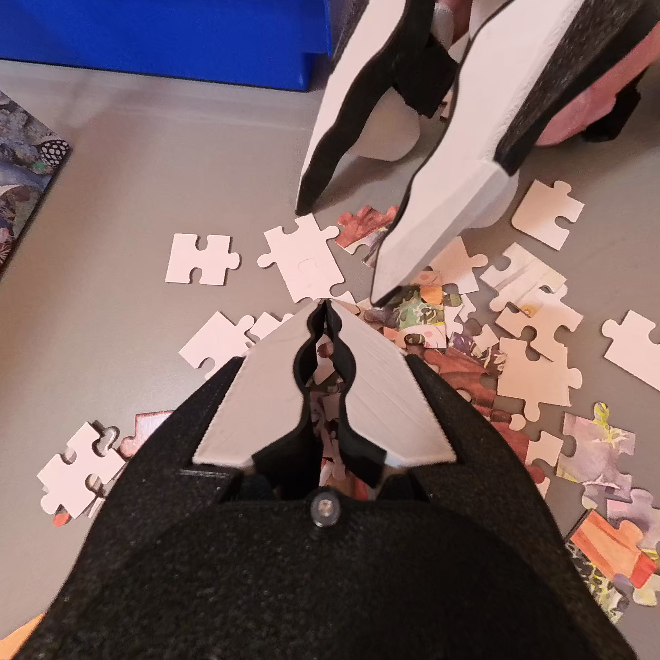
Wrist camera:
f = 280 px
Input: Taking depth into account, what's the distance between the blue bin @ column 161, row 35 and the spot at pixel column 32, row 138, in centimeters?
Output: It comes to 9.8 cm.
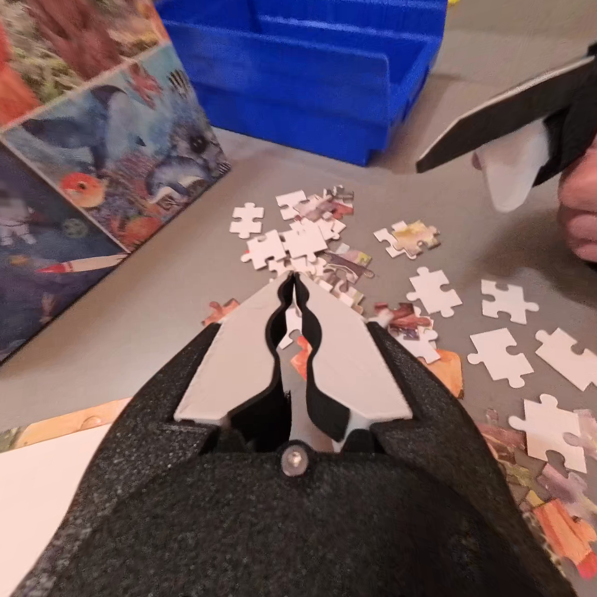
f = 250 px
Input: Taking depth into account, what's the distance between the picture box @ column 97, row 168 and the spot at pixel column 587, row 491, in centimeters?
Output: It comes to 40.5 cm.
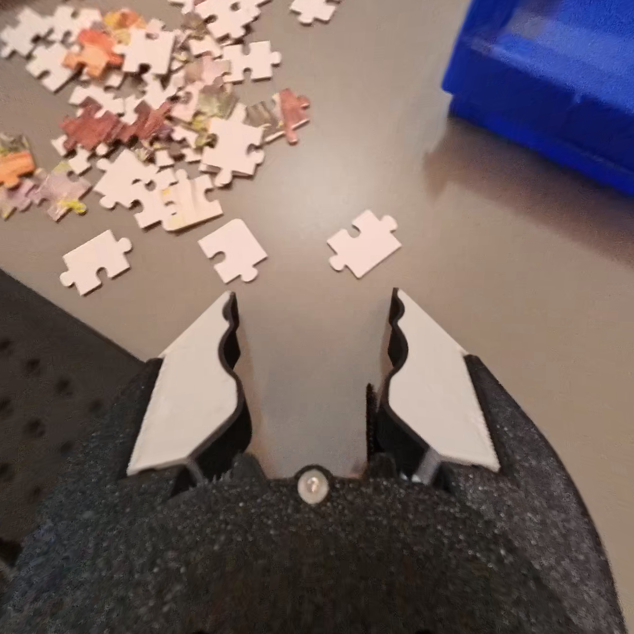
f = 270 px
Input: Taking depth into account, what's the distance between the blue bin @ column 548, row 68 and the spot at pixel column 137, row 451, in centimeters?
Output: It comes to 22.0 cm.
